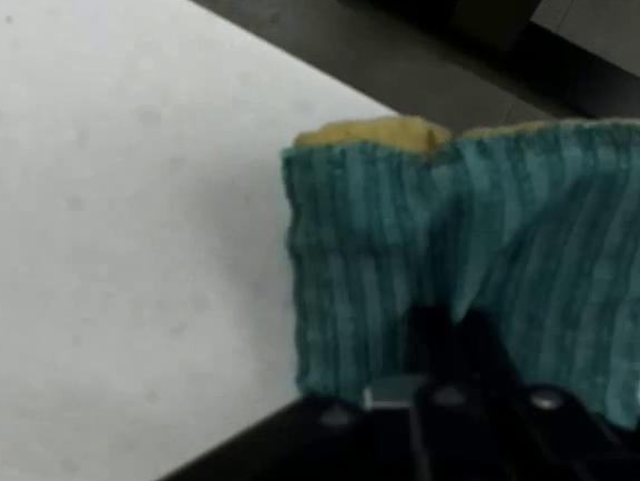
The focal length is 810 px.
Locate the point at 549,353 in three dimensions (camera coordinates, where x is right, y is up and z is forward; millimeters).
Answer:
(46, -23, 162)

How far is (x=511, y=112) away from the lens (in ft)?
3.547

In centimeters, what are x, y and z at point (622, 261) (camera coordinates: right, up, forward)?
(5.8, -0.4, 15.7)

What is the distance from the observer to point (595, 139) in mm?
152

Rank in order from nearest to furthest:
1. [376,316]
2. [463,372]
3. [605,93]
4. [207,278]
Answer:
[463,372]
[376,316]
[207,278]
[605,93]

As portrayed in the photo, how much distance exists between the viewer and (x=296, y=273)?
0.167 m

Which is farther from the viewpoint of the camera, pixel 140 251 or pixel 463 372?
pixel 140 251

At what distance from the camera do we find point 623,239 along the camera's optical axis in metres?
0.156

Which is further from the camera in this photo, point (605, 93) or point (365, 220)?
point (605, 93)

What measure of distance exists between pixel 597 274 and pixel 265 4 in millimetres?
1001

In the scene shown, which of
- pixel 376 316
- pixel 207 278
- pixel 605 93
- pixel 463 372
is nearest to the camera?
pixel 463 372

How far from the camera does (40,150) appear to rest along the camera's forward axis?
18.6cm

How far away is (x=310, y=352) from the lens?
16.9 cm

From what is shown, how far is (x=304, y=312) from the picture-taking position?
168 mm

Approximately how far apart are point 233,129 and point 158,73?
0.021m

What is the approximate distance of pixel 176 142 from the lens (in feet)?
0.607

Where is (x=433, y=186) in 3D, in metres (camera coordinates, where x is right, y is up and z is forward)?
(0.021, 0.010, 0.154)

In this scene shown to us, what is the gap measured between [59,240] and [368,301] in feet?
0.243

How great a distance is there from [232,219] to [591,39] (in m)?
0.985

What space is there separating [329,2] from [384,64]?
11.0cm

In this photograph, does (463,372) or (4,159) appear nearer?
(463,372)

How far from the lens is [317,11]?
1095 millimetres

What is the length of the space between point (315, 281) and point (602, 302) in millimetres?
56
